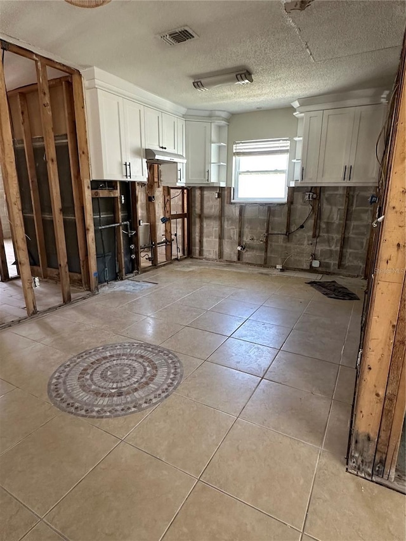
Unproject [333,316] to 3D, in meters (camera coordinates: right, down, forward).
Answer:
(1.54, 0.54, 3.49)

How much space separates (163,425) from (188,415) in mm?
175

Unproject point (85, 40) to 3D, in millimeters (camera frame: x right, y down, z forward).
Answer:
(-1138, -2228, 2879)

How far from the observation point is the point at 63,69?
3451 mm

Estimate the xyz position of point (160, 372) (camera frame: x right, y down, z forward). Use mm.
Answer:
(-338, 817, 2381)

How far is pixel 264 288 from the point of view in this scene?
4559mm

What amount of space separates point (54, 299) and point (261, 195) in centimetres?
395

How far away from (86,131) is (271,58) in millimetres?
2350

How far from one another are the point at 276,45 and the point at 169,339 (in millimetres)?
3077

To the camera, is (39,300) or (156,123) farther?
(156,123)

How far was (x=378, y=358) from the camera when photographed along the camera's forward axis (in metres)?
1.39

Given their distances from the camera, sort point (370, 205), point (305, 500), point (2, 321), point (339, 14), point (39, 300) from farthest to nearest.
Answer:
1. point (370, 205)
2. point (39, 300)
3. point (2, 321)
4. point (339, 14)
5. point (305, 500)

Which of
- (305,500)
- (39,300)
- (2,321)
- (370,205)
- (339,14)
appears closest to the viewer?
(305,500)

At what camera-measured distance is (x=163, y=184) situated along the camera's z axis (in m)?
5.60

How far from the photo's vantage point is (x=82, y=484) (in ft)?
4.84

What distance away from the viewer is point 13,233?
3.13m

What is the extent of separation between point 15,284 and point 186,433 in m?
4.02

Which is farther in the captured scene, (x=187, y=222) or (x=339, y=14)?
(x=187, y=222)

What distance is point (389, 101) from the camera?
398 centimetres

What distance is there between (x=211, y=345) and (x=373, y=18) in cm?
311

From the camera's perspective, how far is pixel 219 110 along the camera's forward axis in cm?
532

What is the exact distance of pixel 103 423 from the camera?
1856 mm

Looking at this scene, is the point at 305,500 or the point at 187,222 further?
the point at 187,222
